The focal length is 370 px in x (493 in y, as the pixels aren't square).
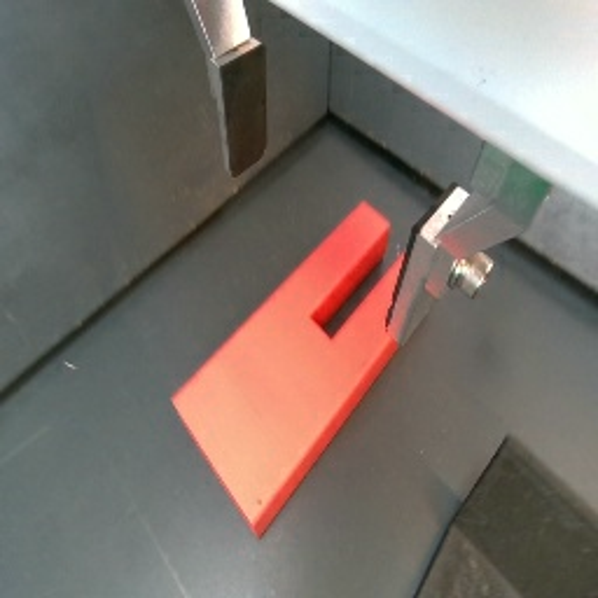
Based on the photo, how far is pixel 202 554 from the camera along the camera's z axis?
17.2 centimetres

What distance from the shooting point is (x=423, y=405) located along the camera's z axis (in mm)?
203

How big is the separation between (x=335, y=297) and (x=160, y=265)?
0.402 ft

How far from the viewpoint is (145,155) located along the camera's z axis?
0.237 meters

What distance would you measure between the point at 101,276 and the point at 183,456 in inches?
3.97

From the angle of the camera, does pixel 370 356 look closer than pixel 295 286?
Yes

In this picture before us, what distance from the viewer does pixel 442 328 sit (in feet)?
0.740

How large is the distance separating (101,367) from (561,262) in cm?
29.0

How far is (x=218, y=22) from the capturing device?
0.142 metres

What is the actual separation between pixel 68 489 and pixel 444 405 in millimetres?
203

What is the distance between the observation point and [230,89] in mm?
151

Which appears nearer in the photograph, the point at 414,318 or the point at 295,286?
the point at 414,318

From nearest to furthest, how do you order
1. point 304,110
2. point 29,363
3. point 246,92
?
point 246,92 → point 29,363 → point 304,110

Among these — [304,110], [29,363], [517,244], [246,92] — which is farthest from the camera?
[304,110]

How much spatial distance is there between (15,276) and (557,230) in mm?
328

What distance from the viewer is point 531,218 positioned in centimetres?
9.1

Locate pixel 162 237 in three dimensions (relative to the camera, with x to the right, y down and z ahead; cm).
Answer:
(-8.7, -3.2, 24.4)

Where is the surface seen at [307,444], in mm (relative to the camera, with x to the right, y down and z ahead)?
(7, 50, 170)

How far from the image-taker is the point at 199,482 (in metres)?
0.187

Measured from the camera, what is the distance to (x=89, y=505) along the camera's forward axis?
183 millimetres

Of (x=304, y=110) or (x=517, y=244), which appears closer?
(x=517, y=244)

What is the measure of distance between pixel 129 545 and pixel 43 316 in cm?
11.2

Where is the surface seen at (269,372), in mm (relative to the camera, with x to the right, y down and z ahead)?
(-11, 27, 187)
